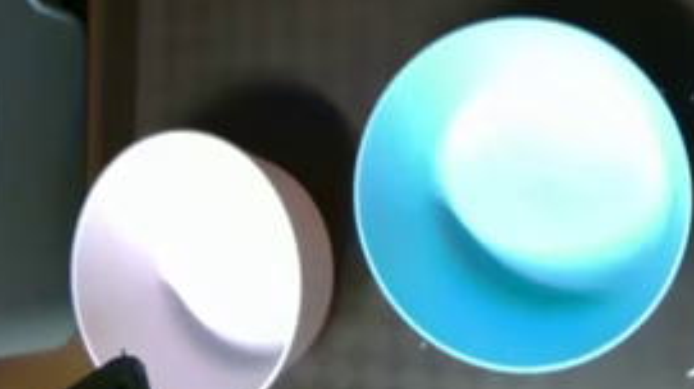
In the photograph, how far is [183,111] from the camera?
41.1 cm

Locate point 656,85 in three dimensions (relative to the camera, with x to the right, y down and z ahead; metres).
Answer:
(0.116, -0.040, 0.299)

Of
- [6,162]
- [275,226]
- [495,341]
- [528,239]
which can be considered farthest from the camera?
[6,162]

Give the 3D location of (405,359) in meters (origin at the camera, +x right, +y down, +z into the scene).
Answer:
(0.026, 0.068, 0.353)

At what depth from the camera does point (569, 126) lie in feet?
1.017

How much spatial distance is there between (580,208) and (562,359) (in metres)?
0.060

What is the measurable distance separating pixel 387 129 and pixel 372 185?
0.072ft

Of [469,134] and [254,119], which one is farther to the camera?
[254,119]

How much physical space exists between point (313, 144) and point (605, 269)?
141mm

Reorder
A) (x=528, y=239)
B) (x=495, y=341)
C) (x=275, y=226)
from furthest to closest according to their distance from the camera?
1. (x=275, y=226)
2. (x=528, y=239)
3. (x=495, y=341)

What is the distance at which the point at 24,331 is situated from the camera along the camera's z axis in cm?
42.3

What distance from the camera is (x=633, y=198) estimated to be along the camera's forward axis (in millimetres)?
298

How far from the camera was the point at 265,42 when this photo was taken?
386 millimetres

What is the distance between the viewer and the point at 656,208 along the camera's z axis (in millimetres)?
293

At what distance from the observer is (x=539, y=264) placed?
1.044ft

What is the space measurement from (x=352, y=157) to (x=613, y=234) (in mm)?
119

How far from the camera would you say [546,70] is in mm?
304

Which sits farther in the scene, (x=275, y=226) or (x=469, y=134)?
(x=275, y=226)

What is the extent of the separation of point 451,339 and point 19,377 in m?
0.275

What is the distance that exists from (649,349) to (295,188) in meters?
0.156

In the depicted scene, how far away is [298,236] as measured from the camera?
336 mm

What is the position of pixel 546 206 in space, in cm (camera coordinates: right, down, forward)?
(7.7, 0.4, 31.7)

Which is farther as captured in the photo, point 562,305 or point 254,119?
point 254,119
